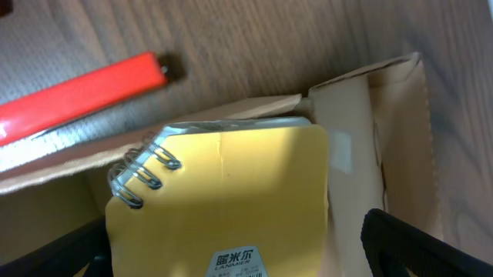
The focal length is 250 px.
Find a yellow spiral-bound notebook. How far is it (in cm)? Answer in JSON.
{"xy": [228, 218], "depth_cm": 7.9}
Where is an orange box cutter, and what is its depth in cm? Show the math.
Position in the image: (85, 95)
Endpoints: (71, 79), (84, 114)
Apparent span = √((84 - 71)² + (114 - 79)²) = 37 px
True span ≈ 2.1 cm
Depth = focal length · true span / apparent span = 250 · 2.1 / 37 = 14.2 cm
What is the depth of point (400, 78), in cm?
20.2
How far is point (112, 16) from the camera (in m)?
0.170
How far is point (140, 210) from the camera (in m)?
0.073
